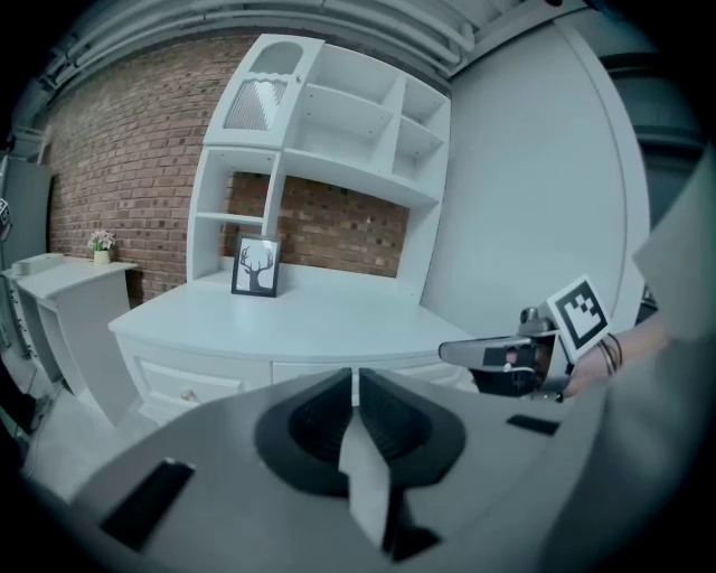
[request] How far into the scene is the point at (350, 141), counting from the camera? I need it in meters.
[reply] 0.709
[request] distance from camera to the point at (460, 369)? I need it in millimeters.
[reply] 478
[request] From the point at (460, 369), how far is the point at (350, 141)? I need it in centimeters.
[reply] 111.2
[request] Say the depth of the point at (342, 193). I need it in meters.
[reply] 0.849
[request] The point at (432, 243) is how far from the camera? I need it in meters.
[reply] 0.736
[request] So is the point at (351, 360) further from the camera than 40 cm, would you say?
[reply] nope
